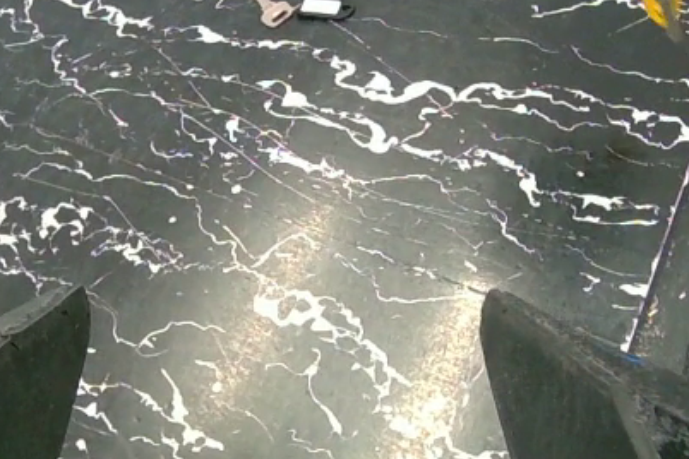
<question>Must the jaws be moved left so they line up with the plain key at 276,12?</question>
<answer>Yes</answer>
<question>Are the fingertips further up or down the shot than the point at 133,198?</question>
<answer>In the shot, the fingertips appear further down.</answer>
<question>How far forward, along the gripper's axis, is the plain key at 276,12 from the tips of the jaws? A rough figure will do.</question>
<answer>I'd say 39 cm.</answer>
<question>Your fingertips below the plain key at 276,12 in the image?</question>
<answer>Yes.</answer>
